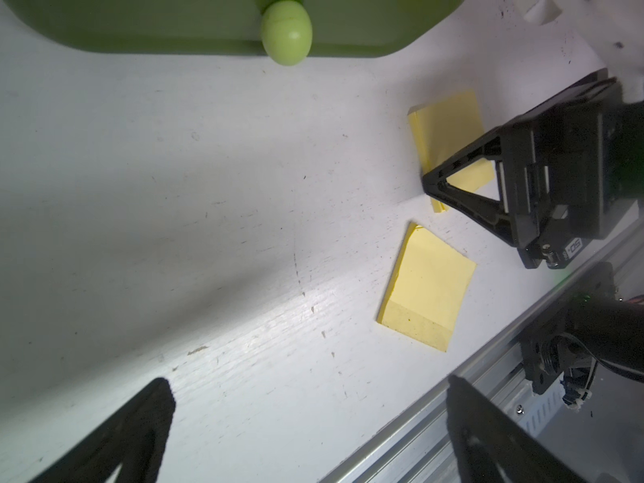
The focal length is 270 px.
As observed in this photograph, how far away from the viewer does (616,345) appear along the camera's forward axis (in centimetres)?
27.3

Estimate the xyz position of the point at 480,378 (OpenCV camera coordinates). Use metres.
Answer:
(0.151, 0.122, 0.263)

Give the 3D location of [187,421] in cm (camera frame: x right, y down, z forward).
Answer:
(-7.3, 9.1, 14.6)

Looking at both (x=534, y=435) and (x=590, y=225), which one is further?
(x=534, y=435)

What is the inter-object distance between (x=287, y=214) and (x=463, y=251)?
17.0 centimetres

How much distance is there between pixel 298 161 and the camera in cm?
16.8

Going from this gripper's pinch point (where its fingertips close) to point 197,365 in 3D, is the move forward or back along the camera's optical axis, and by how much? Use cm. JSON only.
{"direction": "forward", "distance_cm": 5.1}

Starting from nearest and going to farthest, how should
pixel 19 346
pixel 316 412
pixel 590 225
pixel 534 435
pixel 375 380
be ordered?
1. pixel 19 346
2. pixel 590 225
3. pixel 316 412
4. pixel 375 380
5. pixel 534 435

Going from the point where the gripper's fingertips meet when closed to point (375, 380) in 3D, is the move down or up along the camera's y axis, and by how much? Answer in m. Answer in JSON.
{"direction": "down", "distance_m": 0.048}

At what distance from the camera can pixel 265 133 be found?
6.18 inches

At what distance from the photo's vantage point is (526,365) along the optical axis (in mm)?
294

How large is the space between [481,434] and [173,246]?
0.144m

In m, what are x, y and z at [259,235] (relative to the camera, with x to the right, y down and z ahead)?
(-0.037, -0.004, 0.159)

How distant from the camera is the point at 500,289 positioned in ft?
0.897

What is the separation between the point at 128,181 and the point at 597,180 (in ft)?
0.758

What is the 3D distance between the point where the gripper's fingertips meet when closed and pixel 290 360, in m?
0.081

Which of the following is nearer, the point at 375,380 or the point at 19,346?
the point at 19,346

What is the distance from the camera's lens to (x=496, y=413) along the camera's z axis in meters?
0.076

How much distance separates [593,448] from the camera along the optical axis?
0.382 meters

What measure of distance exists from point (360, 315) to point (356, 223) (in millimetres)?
62

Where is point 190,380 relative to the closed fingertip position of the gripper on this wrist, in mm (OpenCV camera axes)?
(-69, 21, 50)

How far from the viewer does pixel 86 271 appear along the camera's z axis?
12.3 centimetres

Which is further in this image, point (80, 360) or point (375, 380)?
point (375, 380)

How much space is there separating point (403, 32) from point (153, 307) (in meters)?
0.203

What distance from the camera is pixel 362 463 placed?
203 millimetres

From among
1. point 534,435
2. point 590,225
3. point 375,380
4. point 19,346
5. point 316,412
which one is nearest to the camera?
point 19,346

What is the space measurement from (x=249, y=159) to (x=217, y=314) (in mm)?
84
